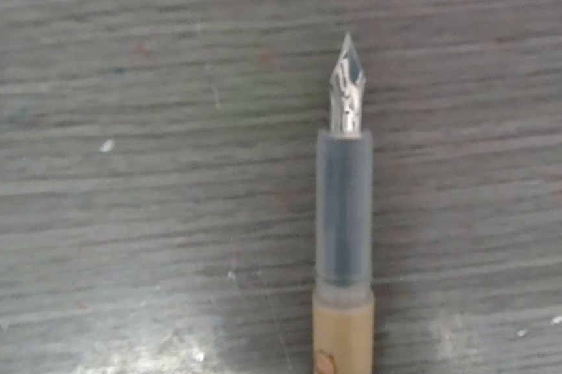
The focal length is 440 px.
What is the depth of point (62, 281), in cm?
8.9
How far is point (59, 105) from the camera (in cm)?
8.1
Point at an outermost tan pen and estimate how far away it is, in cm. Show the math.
Location: (345, 144)
Endpoints: (313, 292), (372, 292)
Span in pixels = 372 − 313 = 59 px
Actual span ≈ 1.1 cm
Depth = focal length × actual span / span in pixels = 440 × 1.1 / 59 = 8.2 cm
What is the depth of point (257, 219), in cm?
8.8
